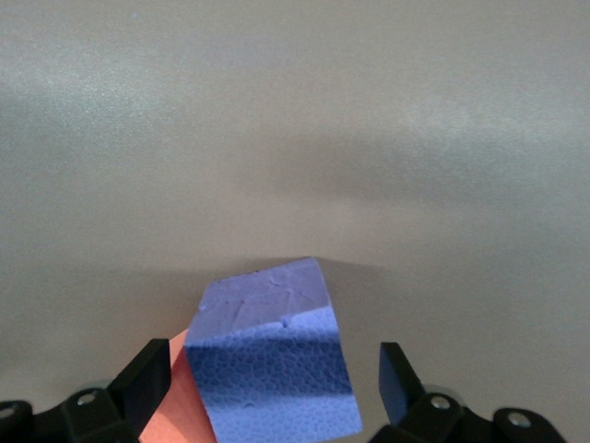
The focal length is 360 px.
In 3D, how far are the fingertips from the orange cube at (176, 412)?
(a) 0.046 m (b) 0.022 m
(a) 0.046 m
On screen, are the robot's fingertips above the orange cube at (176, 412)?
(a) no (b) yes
(b) yes
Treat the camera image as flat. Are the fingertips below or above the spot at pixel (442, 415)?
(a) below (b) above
(b) above
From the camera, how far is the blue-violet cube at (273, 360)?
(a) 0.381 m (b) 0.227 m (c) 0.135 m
(c) 0.135 m
